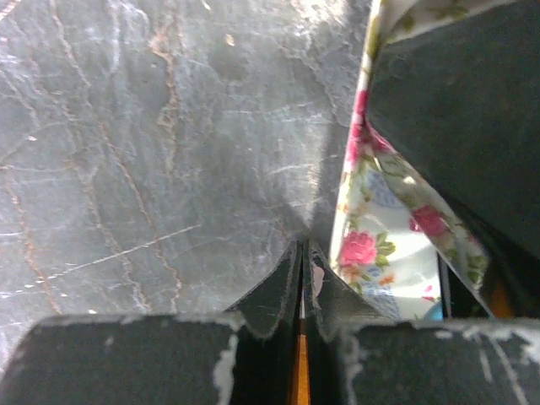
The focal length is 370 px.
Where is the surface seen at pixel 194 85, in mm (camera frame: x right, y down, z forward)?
(-25, -40, 127)

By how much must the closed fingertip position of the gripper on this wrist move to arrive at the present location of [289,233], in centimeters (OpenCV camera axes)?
(-0.5, -0.7, 0.0)

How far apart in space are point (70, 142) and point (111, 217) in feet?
0.10

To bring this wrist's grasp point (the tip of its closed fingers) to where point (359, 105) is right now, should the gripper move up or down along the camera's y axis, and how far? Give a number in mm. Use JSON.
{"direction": "up", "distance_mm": 55}

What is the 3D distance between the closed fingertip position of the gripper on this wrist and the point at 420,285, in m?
0.06

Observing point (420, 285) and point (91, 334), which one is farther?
point (420, 285)

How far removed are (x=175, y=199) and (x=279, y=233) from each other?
0.04m

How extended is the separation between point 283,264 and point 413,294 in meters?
0.08

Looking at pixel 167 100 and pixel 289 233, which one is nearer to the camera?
pixel 167 100

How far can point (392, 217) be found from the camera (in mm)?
148

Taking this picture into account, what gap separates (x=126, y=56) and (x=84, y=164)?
4.0cm

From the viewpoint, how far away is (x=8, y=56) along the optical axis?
12.1cm

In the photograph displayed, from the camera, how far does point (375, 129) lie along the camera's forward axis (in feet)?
0.42

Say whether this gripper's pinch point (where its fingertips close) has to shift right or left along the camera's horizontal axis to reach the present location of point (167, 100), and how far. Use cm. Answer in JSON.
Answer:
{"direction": "left", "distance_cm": 4.8}

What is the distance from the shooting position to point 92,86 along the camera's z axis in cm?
12.5

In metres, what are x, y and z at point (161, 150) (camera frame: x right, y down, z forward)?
(-0.038, -0.018, 0.134)

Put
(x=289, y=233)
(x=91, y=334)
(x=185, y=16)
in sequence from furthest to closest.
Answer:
1. (x=289, y=233)
2. (x=185, y=16)
3. (x=91, y=334)

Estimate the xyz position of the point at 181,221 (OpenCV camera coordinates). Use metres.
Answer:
(-0.033, 0.007, 0.144)

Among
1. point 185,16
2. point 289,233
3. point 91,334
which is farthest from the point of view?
point 289,233

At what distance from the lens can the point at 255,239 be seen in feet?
0.49

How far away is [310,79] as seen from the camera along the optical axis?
0.13 metres

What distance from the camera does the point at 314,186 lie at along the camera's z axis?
14.2 centimetres

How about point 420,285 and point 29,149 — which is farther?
point 420,285

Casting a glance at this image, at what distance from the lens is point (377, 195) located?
0.14 meters

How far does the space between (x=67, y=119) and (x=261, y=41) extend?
0.07 metres

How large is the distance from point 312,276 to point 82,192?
9.0 cm

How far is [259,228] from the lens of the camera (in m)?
0.15
